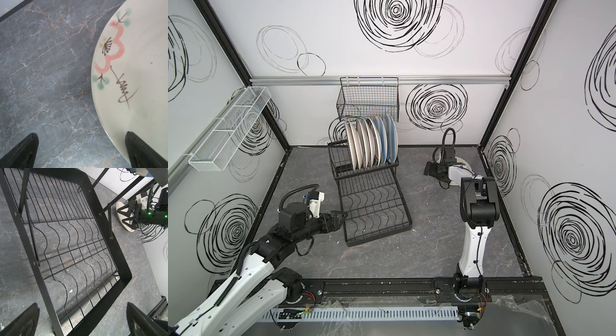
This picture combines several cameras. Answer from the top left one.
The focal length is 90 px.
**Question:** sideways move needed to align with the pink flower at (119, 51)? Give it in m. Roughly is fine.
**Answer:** Right 0.05m

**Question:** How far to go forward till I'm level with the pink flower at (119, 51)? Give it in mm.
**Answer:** 52mm

